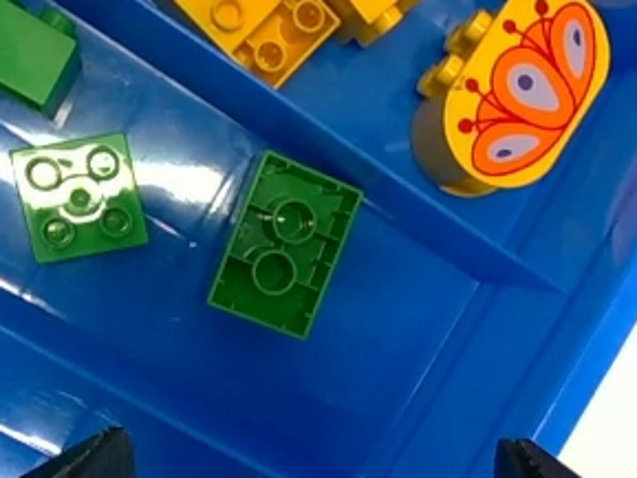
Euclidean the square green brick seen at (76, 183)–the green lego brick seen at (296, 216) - 6.5 cm
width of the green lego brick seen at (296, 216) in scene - 3.3 cm
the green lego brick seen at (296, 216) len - 4.8 cm
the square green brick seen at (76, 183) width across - 3.0 cm
